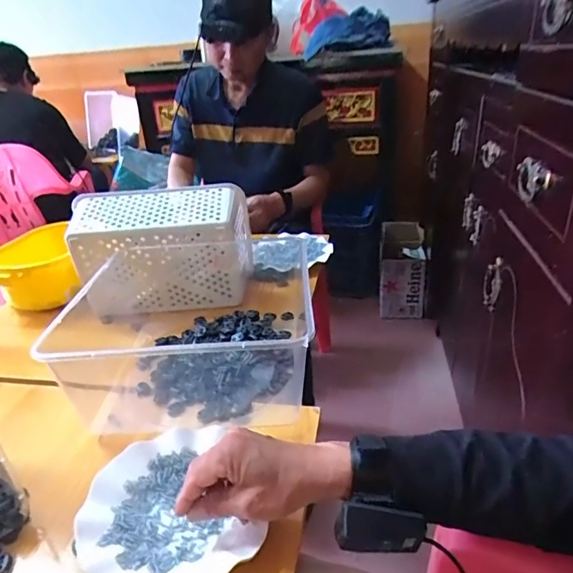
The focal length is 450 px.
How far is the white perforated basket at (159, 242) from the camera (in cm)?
79.9
